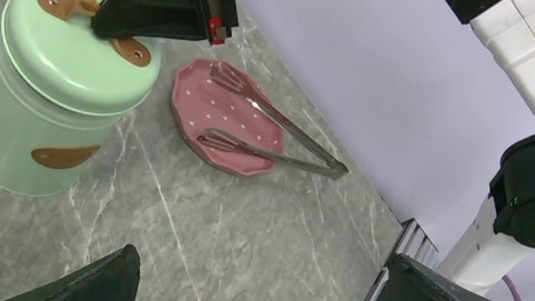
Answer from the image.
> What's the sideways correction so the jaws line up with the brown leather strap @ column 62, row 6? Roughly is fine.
left: 0.14 m
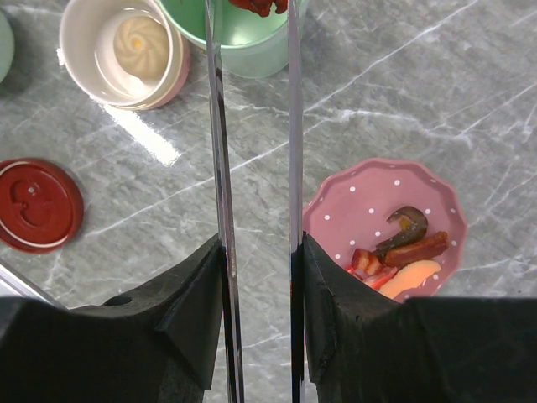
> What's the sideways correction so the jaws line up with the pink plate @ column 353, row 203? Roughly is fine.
right: 0.10 m
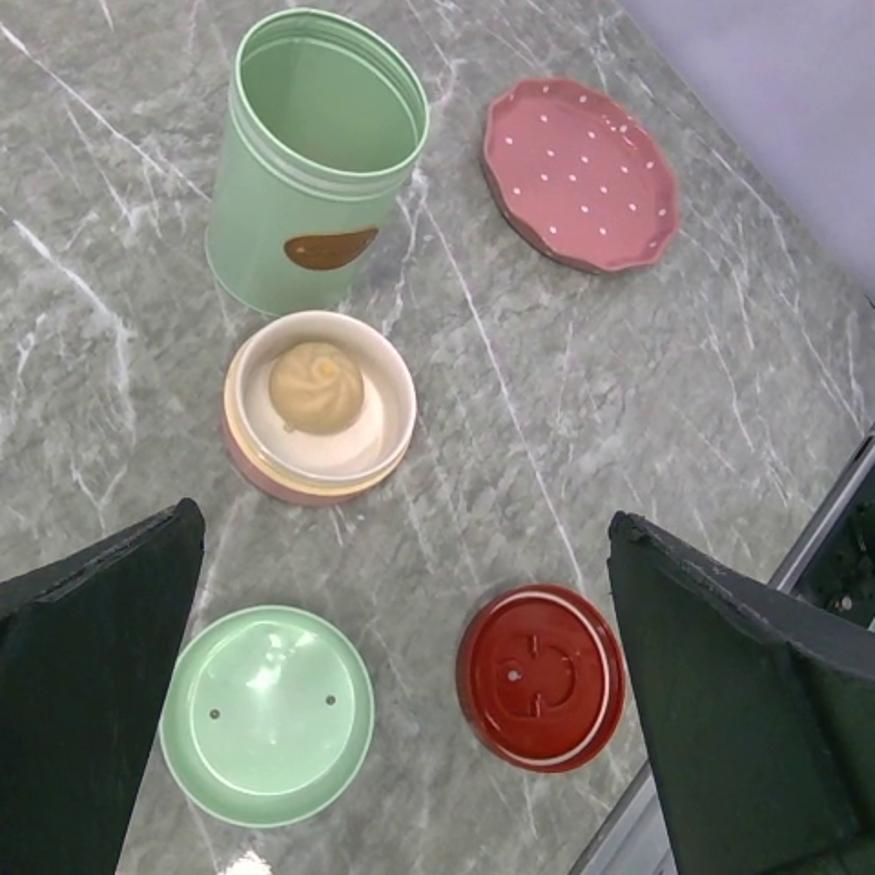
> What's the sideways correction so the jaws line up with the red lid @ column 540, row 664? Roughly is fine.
right: 0.08 m
